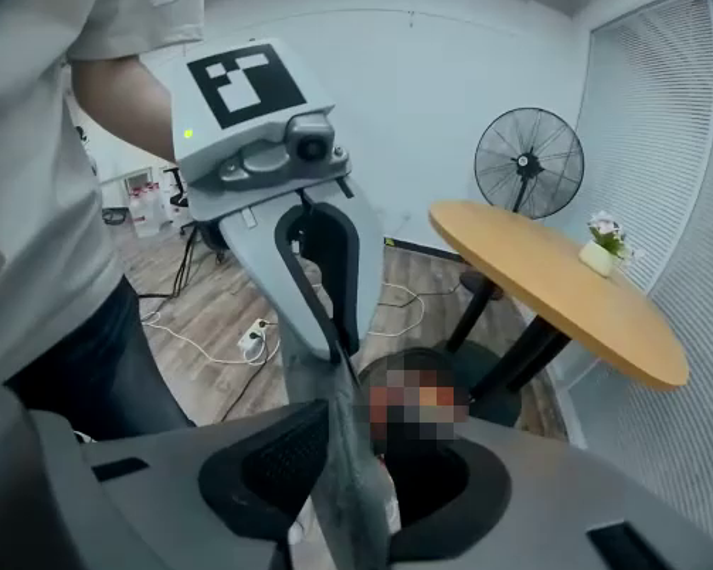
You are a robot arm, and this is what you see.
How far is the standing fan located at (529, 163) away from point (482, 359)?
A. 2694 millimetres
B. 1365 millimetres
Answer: B. 1365 millimetres
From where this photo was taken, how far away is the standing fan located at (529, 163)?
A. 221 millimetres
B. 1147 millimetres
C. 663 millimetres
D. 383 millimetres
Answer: B. 1147 millimetres
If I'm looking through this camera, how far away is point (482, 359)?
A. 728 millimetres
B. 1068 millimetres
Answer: B. 1068 millimetres
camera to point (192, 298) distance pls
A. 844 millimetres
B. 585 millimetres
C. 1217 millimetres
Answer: C. 1217 millimetres
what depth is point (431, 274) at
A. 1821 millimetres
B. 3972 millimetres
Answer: A. 1821 millimetres
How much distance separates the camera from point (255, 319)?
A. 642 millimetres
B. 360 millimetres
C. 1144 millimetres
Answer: C. 1144 millimetres
